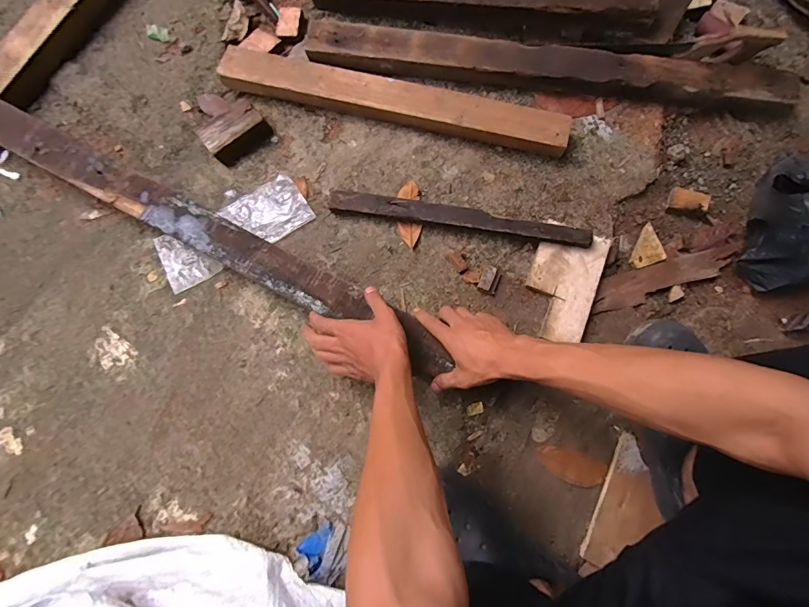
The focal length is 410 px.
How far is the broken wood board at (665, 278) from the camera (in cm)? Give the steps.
Endpoints: (595, 298), (737, 253)
True span: about 23.4 cm
Span in the image = sqrt((737 - 595)^2 + (298 - 253)^2) = 149 px
Distance from the camera = focal length * true span / span in the image = 410 * 23.4 / 149 = 64.4 cm
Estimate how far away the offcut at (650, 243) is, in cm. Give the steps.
Endpoints: (645, 224), (664, 260)
True span: about 6.5 cm
Span in the image = sqrt((664 - 645)^2 + (260 - 224)^2) = 41 px
Distance from the camera = focal length * true span / span in the image = 410 * 6.5 / 41 = 65.0 cm
